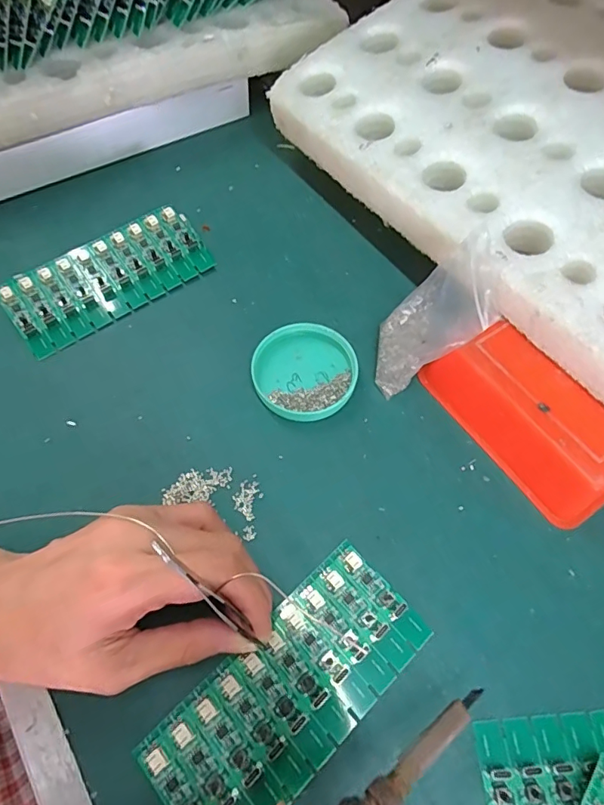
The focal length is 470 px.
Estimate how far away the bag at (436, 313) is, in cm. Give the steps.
Edge pixels: (375, 379), (492, 269)
True size ≈ 9.5 cm
Apparent size = √((492 − 375)² + (379 − 269)²) = 161 px
Distance from the camera = focal length × true size ÷ apparent size = 470 × 9.5 ÷ 161 = 27.7 cm
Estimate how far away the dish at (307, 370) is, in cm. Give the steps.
Edge pixels: (250, 372), (359, 372)
True size ≈ 7.1 cm
Apparent size = 359 − 250 = 109 px
Distance from the camera = focal length × true size ÷ apparent size = 470 × 7.1 ÷ 109 = 30.6 cm
